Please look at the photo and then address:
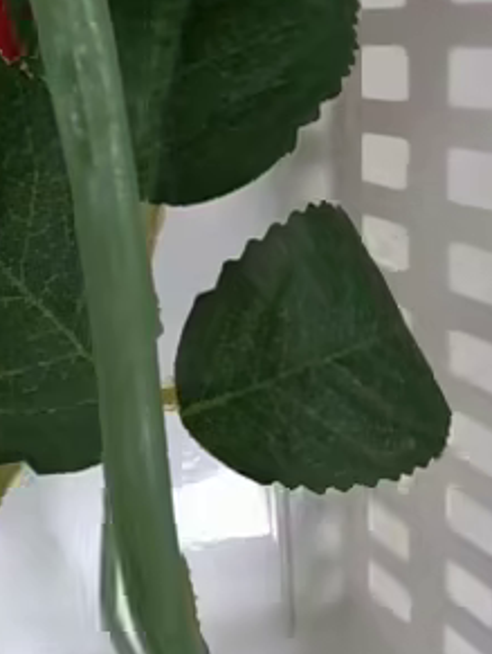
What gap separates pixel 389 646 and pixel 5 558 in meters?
0.14

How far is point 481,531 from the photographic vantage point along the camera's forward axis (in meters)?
0.26

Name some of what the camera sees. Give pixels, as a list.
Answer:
- rose stem (82, 153)

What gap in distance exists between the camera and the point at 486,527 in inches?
10.16

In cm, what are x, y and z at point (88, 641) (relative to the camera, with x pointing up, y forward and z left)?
(-10.5, 29.2, 5.3)

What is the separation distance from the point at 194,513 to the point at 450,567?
0.08 m

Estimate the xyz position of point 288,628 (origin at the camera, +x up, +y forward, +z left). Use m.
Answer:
(-0.110, 0.327, -0.015)

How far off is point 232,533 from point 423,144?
14.4cm

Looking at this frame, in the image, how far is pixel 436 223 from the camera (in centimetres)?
24.6

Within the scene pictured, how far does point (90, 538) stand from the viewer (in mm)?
281

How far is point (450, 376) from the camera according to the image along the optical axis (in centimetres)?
25.6

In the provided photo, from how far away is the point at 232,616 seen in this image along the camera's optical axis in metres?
0.32

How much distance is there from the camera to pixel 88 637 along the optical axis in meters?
0.29

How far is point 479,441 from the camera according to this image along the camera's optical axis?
25.2 cm
